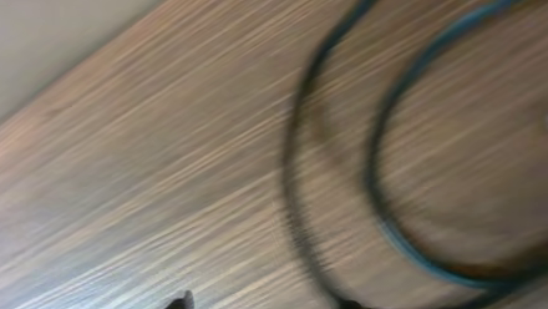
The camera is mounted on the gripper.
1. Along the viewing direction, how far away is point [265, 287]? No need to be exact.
19 cm
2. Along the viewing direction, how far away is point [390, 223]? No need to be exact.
18 cm
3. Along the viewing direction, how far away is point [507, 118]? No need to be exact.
18 cm
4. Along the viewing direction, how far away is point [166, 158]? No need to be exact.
22 cm
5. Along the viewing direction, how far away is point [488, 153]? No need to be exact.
18 cm
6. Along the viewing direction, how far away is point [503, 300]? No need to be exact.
16 cm
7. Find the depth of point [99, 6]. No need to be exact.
23 cm
